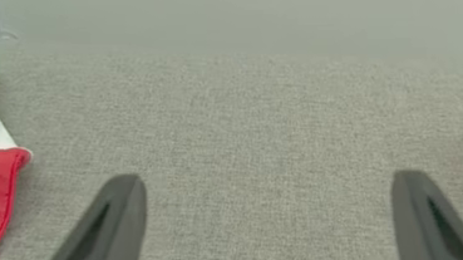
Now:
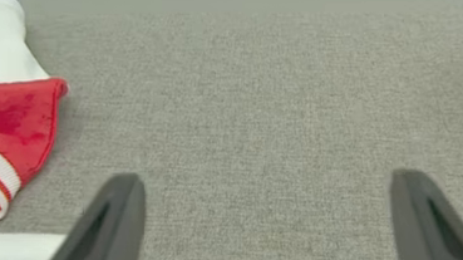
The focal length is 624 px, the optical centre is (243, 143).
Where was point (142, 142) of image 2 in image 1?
hidden
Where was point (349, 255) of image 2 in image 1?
out of view
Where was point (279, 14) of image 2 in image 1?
[262, 72]
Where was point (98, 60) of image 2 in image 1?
[68, 120]
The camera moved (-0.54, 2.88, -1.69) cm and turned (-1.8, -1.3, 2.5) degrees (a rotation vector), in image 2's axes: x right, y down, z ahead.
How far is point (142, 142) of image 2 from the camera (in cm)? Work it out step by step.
Same point in image 1: hidden, so can't triangulate
Depth ~ 29.4 cm
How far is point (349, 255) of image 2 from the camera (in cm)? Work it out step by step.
Same point in image 1: out of view, so can't triangulate
Depth ~ 24.0 cm
